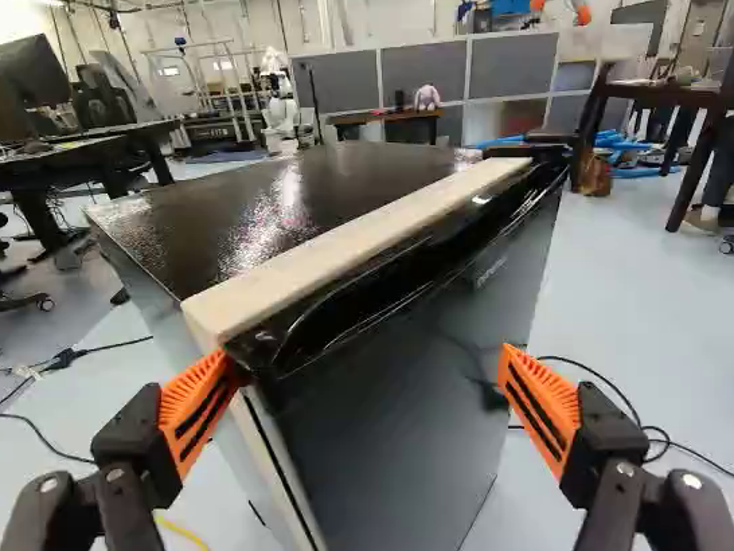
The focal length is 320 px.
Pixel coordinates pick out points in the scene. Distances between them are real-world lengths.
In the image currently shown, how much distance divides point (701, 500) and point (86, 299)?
243.1 cm

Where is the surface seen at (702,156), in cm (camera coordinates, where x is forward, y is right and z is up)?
(167.9, 181.5, 64.4)

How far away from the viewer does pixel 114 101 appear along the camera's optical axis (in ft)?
7.743

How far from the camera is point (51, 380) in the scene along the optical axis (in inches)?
49.85

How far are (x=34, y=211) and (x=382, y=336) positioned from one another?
138.39 inches

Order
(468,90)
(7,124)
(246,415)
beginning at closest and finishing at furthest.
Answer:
(246,415)
(7,124)
(468,90)

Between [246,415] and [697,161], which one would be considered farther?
[697,161]

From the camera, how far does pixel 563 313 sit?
1364 millimetres

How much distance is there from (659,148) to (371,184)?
3.920m

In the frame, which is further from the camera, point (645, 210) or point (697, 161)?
point (645, 210)

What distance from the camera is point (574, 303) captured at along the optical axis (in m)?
1.422

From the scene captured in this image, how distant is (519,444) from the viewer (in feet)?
2.907

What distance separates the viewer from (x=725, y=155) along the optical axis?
1665 mm

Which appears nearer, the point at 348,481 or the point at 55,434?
the point at 348,481

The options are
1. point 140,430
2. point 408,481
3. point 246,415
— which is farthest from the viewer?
point 408,481

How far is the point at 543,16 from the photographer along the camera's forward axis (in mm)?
3302

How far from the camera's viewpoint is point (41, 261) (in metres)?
2.376

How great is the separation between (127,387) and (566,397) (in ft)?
4.912

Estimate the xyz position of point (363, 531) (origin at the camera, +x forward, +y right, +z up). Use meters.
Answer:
(0.287, -0.003, -0.235)

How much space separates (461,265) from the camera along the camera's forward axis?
259mm

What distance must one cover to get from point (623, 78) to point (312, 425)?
4.492 metres

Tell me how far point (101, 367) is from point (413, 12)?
24.770 feet

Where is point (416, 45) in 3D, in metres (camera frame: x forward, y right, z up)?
(2.996, 0.456, 2.138)
